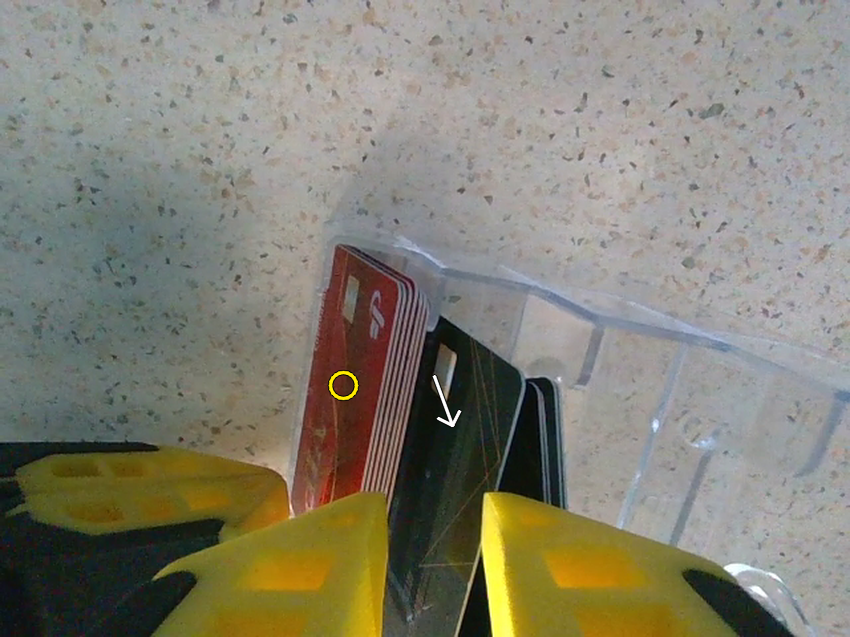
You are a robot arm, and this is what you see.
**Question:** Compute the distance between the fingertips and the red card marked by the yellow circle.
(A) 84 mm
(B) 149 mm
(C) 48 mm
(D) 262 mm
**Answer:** (C) 48 mm

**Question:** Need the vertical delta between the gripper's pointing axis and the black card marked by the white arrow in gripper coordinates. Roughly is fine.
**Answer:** up: 7 mm

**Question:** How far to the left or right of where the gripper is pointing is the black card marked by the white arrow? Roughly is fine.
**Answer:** right: 4 mm

